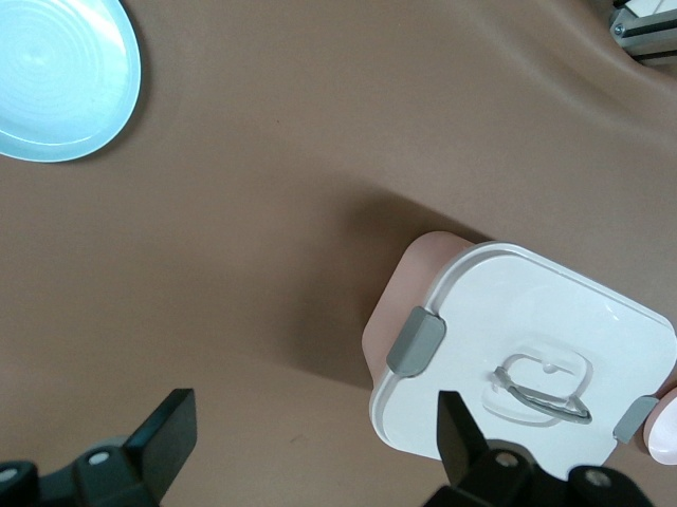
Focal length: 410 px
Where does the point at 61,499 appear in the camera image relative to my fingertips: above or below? below
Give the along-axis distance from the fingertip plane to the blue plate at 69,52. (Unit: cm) approx. 22.3 cm
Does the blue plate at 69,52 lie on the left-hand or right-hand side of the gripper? left
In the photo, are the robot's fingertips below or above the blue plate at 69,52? below
